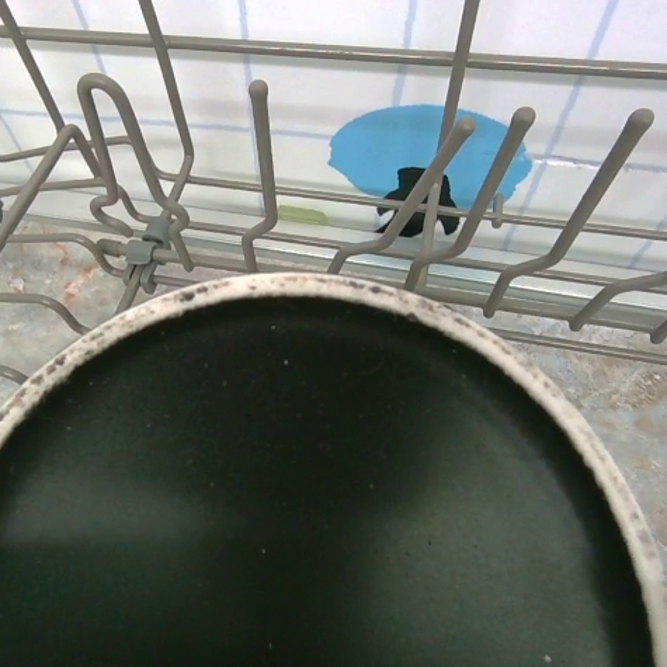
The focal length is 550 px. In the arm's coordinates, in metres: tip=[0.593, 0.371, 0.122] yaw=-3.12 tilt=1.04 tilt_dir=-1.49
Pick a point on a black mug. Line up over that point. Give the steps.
Black mug: pixel (296, 476)
Going straight down, the gripper lands at: (286, 538)
Error right in the image ≈ 0.005 m
Error up in the image ≈ -0.001 m
Image right, in the arm's axes = (cos(yaw), sin(yaw)) = (cos(-3.12), sin(-3.12)) = (-1.000, -0.022)
Image up, in the arm's axes = (-sin(yaw), cos(yaw)) = (0.022, -1.000)
Move = error right × image right + error up × image up = 0.005 × (-1.000, -0.022) + (-0.001) × (0.022, -1.000) = (-0.005, 0.001) m
New position = tip + move = (0.593, 0.371) + (-0.005, 0.001) = (0.588, 0.372) m
Distance to move = √((-0.005)² + 0.001²) = 0.005 m
Lined up before the move (within 0.02 m)? 0.005 < 0.02, so yes
